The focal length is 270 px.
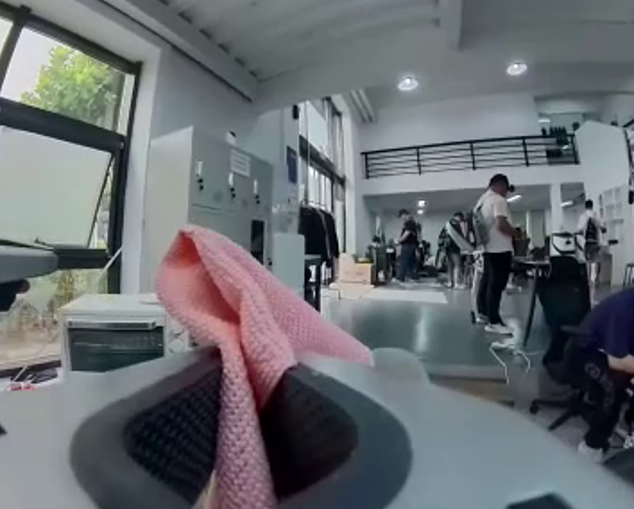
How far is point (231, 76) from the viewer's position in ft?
6.499

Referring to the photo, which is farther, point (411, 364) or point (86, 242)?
point (86, 242)

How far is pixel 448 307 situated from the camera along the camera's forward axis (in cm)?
383.1

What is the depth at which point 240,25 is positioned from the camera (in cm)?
158.5

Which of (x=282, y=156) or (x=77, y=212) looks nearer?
(x=77, y=212)

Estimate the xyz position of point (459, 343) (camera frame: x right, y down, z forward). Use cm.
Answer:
(134.3, 83.5, 249.7)

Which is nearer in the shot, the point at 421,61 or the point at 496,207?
the point at 421,61

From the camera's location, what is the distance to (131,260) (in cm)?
146.6

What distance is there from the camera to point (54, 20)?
758 millimetres

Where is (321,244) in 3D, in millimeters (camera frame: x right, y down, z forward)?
(63, -129, 3669)

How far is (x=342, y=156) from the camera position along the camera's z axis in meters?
6.496

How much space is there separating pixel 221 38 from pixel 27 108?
1577 millimetres

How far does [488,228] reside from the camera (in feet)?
9.178

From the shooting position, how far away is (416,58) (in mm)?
1870

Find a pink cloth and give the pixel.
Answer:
(244, 316)

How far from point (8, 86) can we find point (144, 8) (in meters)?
1.004

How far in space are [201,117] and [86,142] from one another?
91.3 cm

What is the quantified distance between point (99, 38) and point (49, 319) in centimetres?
200.7
